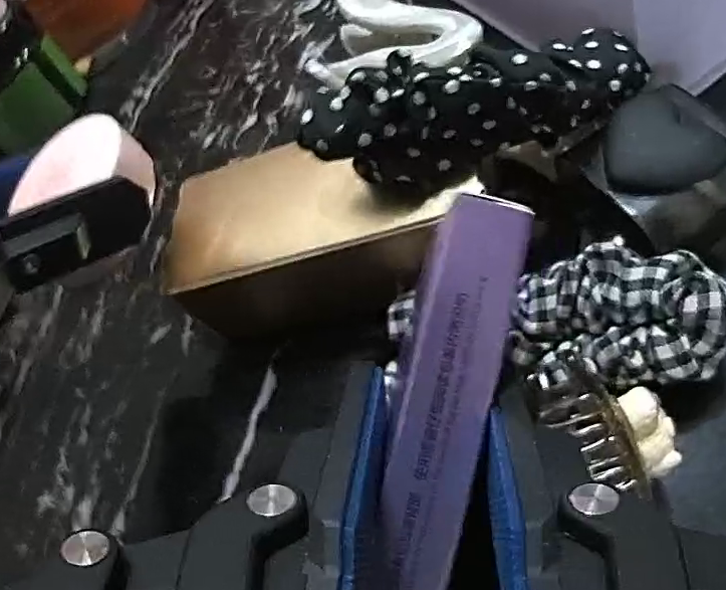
closer one (the spot at pixel (240, 1), the spot at pixel (125, 227))	spot at pixel (125, 227)
range to the spot at pixel (189, 458) (inches)	7.6
the spot at pixel (573, 459) distance from viewpoint (inches)	3.4
the spot at pixel (28, 397)/the spot at pixel (724, 29) closer to camera	spot at pixel (724, 29)
depth of the spot at pixel (263, 46) (inches)	11.6
3D dist the spot at pixel (189, 458) to the spot at pixel (263, 46) (inches)	8.1
